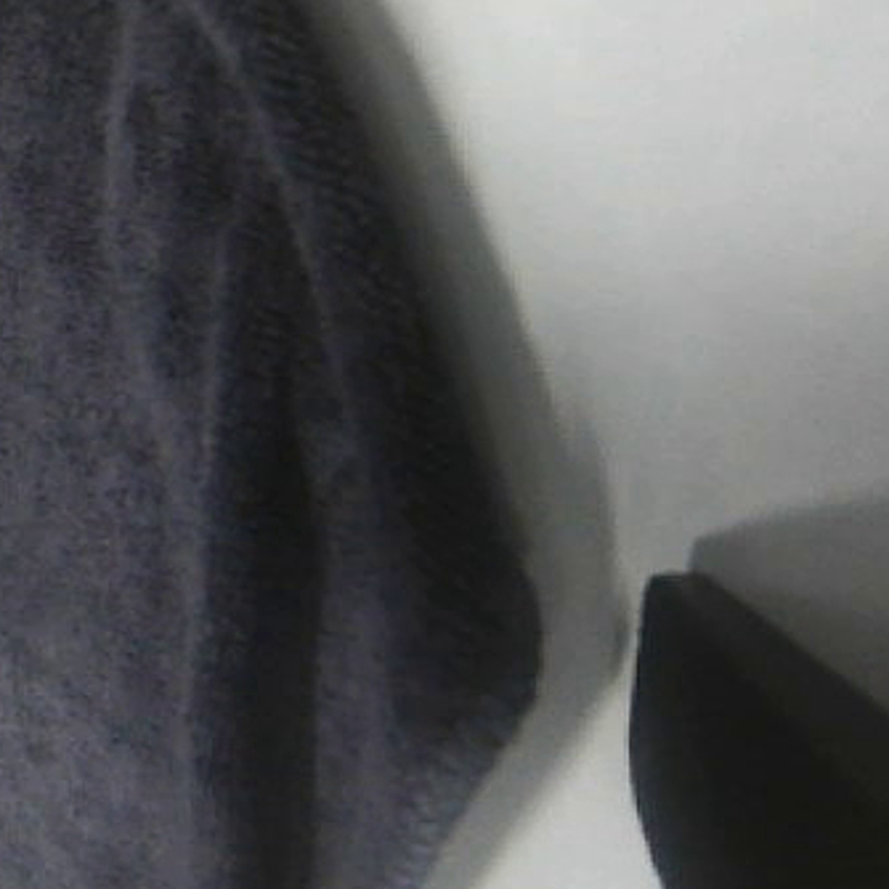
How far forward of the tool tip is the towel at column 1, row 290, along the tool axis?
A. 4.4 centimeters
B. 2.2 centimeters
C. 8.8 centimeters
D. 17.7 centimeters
C
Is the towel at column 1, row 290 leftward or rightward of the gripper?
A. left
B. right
A
